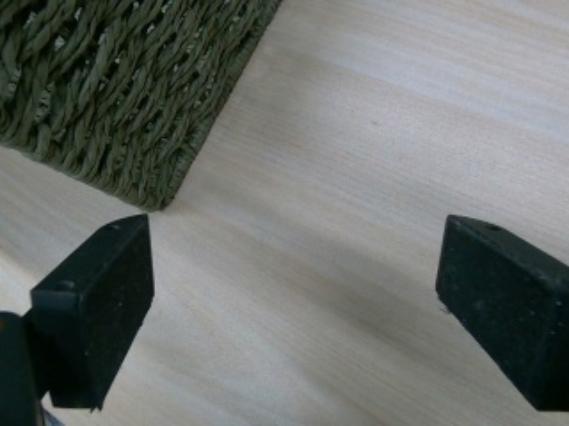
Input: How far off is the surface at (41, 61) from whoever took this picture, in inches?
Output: 3.5 inches.
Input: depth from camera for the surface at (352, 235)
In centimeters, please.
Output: 15.5 centimeters.
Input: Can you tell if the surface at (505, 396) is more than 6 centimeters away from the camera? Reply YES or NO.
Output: YES.
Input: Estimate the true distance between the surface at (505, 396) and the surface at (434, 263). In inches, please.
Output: 2.0 inches.
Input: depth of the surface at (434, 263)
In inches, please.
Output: 5.8 inches.
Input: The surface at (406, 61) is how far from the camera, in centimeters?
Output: 16.4 centimeters.
